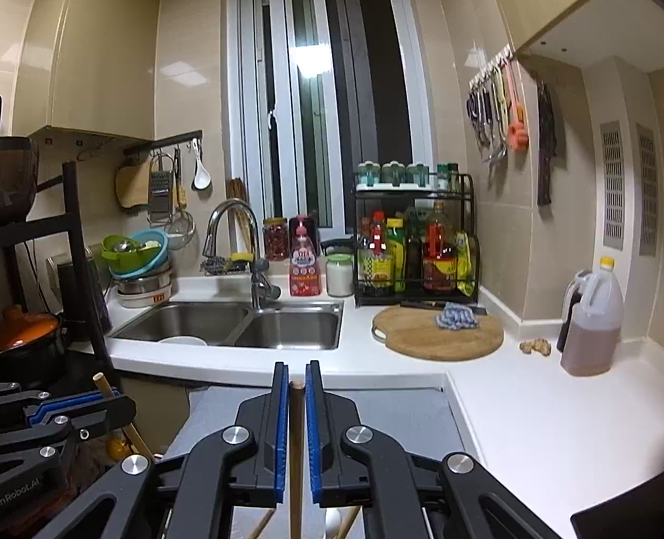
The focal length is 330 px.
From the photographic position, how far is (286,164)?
123.4 centimetres

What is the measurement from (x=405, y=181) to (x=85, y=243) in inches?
46.29

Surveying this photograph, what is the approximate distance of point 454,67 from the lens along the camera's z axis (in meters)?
0.988

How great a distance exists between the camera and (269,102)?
1194 mm

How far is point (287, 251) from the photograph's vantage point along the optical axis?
1.192m

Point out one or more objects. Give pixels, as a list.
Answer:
- upright chopstick (296,475)

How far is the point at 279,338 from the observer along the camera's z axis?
105.1 cm

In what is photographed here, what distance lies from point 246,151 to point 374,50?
67.8cm

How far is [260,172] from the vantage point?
1266 millimetres

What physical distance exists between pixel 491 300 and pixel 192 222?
108.7 cm

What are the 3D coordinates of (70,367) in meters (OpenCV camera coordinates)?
(-0.646, 0.238, 0.592)

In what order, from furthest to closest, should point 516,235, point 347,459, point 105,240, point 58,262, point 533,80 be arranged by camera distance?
point 105,240, point 58,262, point 516,235, point 533,80, point 347,459

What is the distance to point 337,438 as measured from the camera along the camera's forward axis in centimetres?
7.9

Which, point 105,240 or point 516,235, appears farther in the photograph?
point 105,240

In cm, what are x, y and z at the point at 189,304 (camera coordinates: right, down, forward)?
(-53.2, 12.8, 113.4)

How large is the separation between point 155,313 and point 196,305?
162mm

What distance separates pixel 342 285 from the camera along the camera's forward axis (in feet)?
3.669

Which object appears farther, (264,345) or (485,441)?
(264,345)
